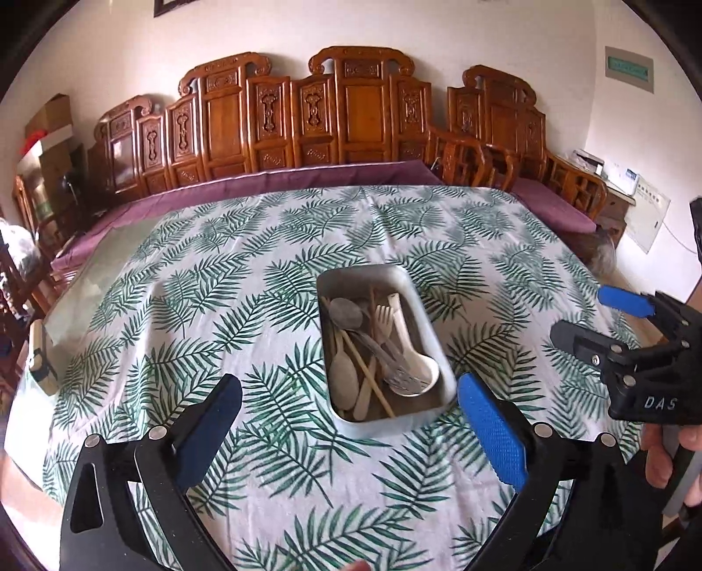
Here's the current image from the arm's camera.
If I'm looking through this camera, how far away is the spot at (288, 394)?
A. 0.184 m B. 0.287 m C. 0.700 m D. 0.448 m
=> B
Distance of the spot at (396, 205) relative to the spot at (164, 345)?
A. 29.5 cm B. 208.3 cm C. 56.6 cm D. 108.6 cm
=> C
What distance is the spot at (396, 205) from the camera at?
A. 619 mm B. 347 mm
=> A
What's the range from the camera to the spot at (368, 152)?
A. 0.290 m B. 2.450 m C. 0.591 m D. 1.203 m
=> D
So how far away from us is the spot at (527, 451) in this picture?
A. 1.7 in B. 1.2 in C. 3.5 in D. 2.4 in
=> D
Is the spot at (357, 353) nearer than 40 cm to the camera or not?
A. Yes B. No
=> A
